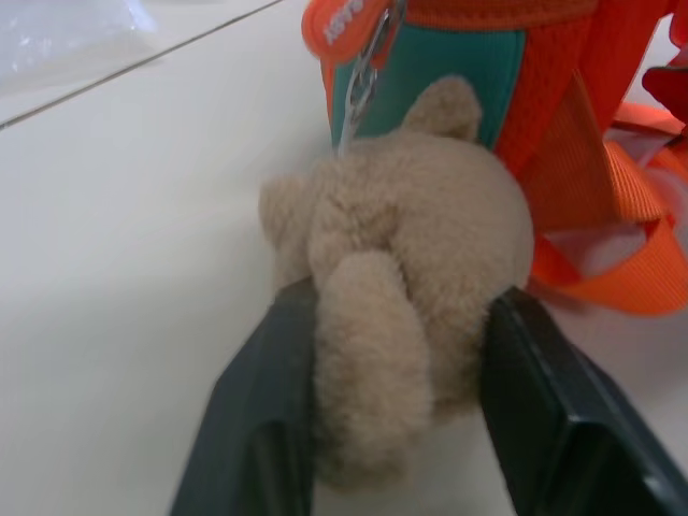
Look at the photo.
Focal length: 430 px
Determine whether the plush toy @ column 404, row 274 is positioned at a distance of less than 4.9 inches from the camera.
Yes
Determine whether the point at column 535, row 97 is positioned at a distance of less than 9 inches from the camera.
Yes
Determine whether the point at column 315, row 378 is positioned at a distance of less than 6 inches from the camera.
Yes
Determine whether the point at column 455, row 218 is positioned at a distance of less than 2 inches from the camera.
No
Determine whether the point at column 487, row 26 is positioned at a distance of less than 8 inches from the camera.
Yes
